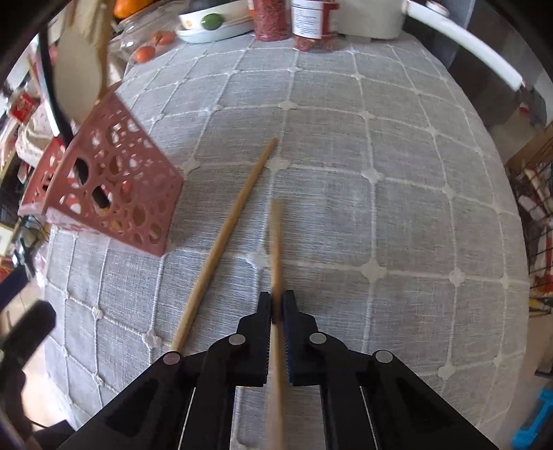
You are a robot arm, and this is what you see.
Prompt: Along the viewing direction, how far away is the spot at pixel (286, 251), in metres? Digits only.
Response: 0.132

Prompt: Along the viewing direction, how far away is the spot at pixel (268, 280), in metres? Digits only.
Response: 0.127

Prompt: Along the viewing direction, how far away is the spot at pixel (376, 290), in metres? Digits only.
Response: 0.120

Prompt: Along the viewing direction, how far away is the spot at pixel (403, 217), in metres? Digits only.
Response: 0.130

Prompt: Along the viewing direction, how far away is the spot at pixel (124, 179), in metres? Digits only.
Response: 0.091

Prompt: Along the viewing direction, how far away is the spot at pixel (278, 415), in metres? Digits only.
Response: 0.104

